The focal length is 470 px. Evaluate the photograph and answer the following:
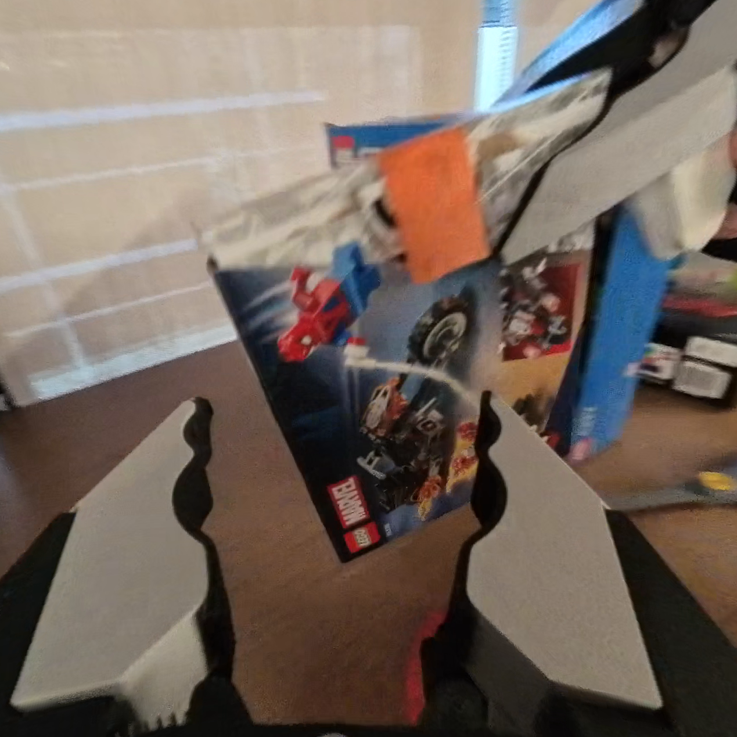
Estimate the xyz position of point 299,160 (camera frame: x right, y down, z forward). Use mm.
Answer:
(-85, -238, 591)

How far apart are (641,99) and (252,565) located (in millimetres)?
282

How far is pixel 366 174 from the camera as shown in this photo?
13.1cm

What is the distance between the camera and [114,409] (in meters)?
0.465

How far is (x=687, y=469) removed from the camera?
34.6 cm

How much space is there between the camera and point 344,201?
5.13 inches

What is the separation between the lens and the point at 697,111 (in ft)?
0.445

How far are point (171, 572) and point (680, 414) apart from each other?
0.447 m

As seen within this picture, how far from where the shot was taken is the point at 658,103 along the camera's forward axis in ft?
0.450

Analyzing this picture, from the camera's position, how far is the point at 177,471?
95mm

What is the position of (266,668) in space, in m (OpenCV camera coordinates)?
(-0.054, 0.157, 0.221)

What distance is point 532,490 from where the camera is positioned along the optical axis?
9.2 cm

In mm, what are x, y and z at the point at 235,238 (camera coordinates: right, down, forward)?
(-34, -32, 122)

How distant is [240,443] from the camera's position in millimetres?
401

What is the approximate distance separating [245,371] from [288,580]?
29.8cm
